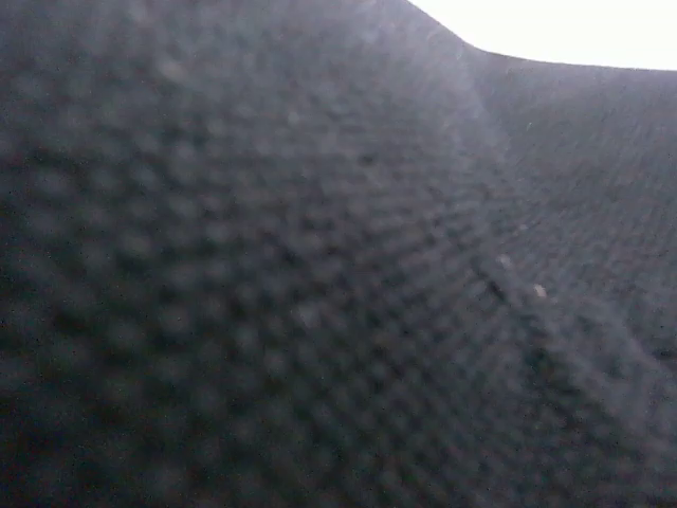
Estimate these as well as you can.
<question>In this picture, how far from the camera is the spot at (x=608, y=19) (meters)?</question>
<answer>0.261 meters, roughly.</answer>
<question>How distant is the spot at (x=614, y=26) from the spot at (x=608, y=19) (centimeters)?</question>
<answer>~0.6 centimeters</answer>
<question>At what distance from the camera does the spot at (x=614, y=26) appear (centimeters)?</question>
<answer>Its depth is about 26.2 centimeters.</answer>
